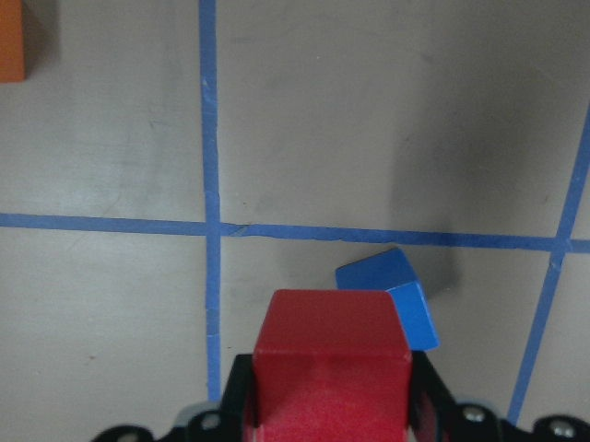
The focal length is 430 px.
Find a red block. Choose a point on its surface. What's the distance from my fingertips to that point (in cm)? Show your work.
Where the fingertips would meet: pixel (328, 375), depth ≈ 16.0 cm
Red block: pixel (333, 354), depth ≈ 13.0 cm
Ahead = object depth - fingertip depth = 13.0 - 16.0 = -3.0 cm
Right of the fingertips ≈ -0.1 cm
Down from the fingertips ≈ -1.7 cm
Total distance = √(ahead² + right² + down²) = √((-3.0)² + (-0.1)² + (-1.7)²) = 3.4 cm
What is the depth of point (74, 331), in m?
0.318
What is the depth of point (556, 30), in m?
0.248
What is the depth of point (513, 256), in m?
0.294
